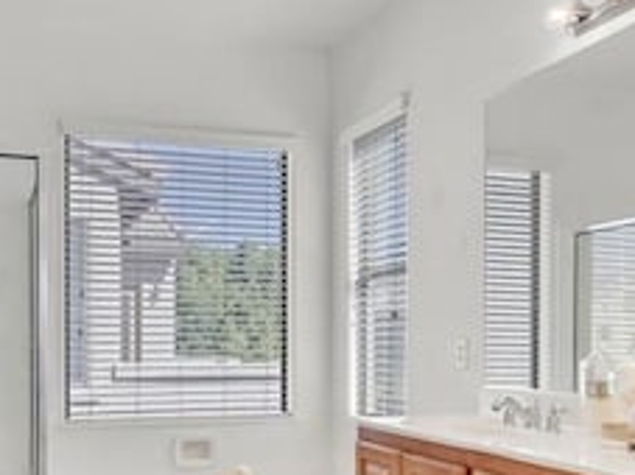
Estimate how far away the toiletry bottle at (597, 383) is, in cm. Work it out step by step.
Edge pixels: (596, 343), (603, 435)
Physical span: about 25.0 cm
Apparent span = sqrt((603 - 596)^2 + (435 - 343)^2) = 92 px
Focal length: about 770 px
Depth = focal length * physical span / apparent span = 770 * 25.0 / 92 = 209.2 cm
